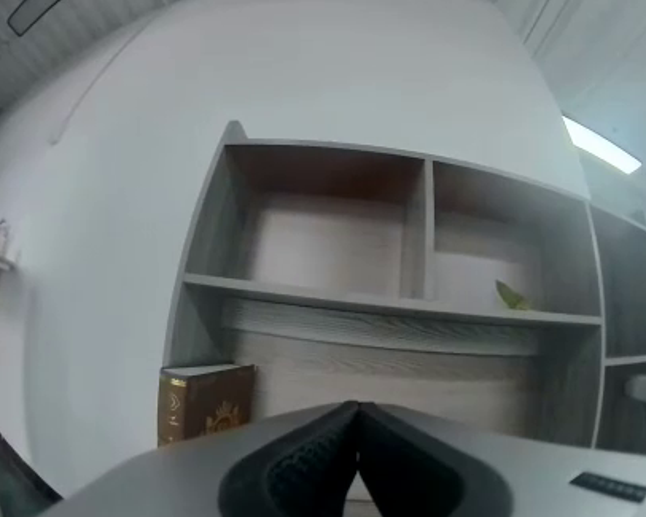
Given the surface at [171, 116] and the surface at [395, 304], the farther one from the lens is the surface at [171, 116].
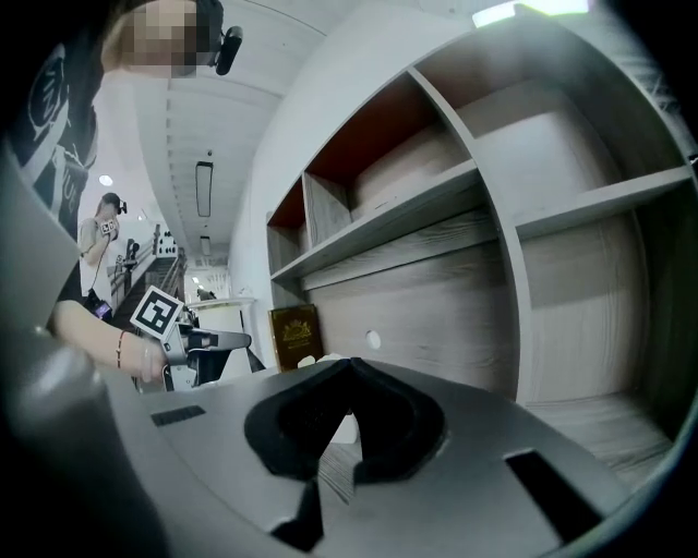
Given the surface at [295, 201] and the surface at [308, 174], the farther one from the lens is the surface at [295, 201].
